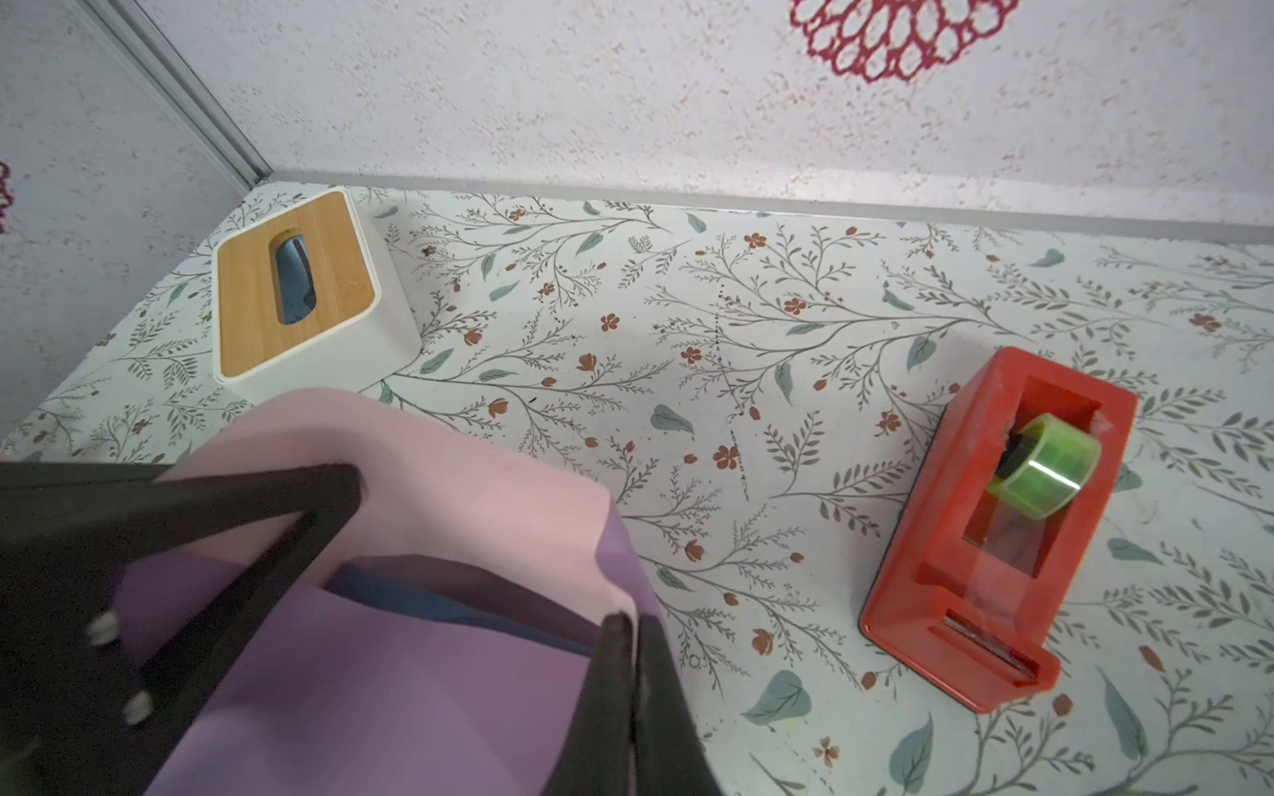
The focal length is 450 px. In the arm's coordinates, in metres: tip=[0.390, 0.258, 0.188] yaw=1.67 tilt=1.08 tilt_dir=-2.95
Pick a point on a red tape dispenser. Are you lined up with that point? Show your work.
Red tape dispenser: pixel (993, 531)
Going straight down, the gripper lands at: (686, 692)
Offset right in the image ~ 0.140 m
Offset up in the image ~ 0.052 m
Image right, in the arm's axes = (cos(yaw), sin(yaw)) = (cos(1.67), sin(1.67)) = (-0.099, 0.995)
Image up, in the arm's axes = (-sin(yaw), cos(yaw)) = (-0.995, -0.099)
Move = offset right * image right + offset up * image up = 0.140 * (-0.099, 0.995) + 0.052 * (-0.995, -0.099) = (-0.066, 0.134) m
Goal = tip + move = (0.390, 0.258) + (-0.066, 0.134) = (0.324, 0.392) m
Length of the move = sqrt((-0.066)**2 + 0.134**2) = 0.149 m
Lined up (within 0.02 m)? 0.149 >= 0.02, so no
